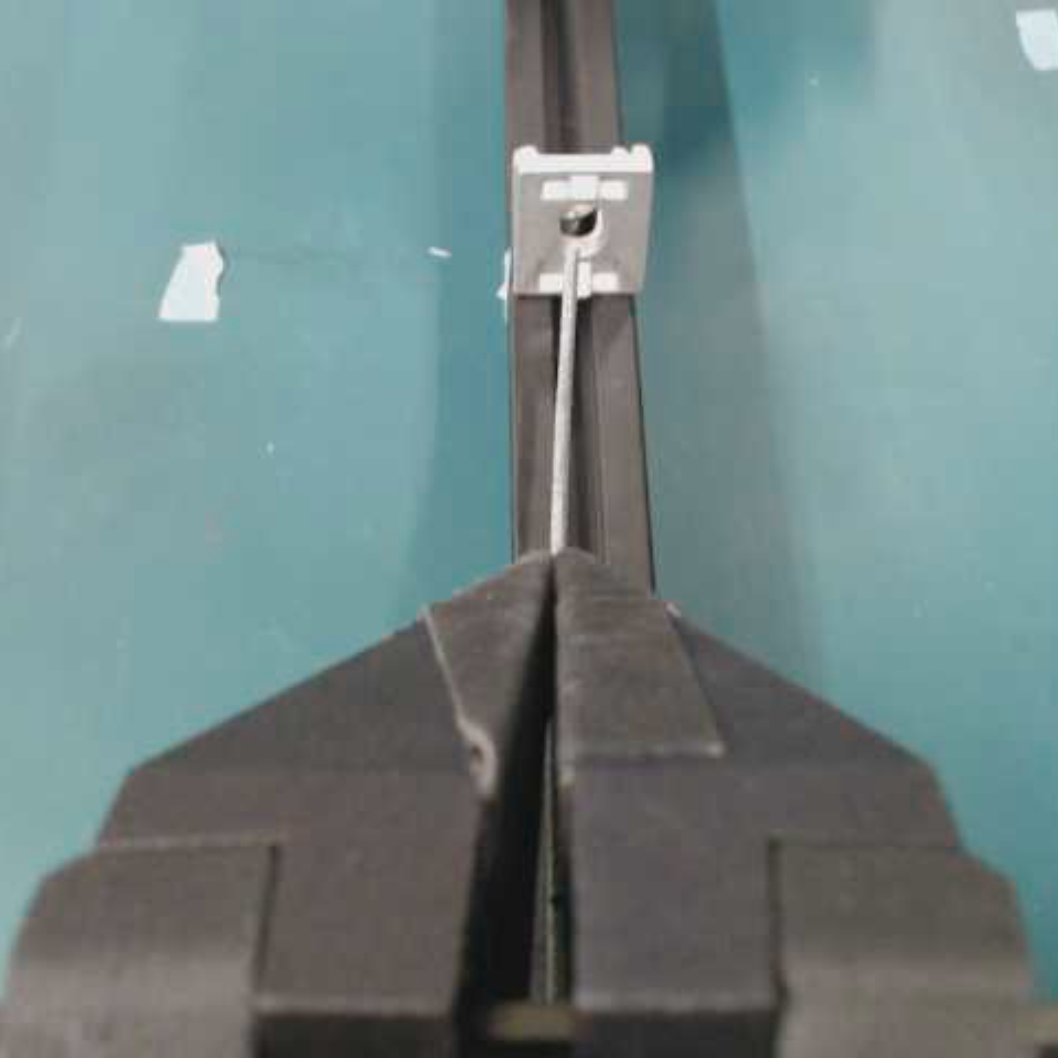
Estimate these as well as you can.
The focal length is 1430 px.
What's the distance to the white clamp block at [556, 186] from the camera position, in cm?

Its depth is about 20.2 cm.

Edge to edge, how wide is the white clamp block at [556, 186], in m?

Approximately 0.020 m.

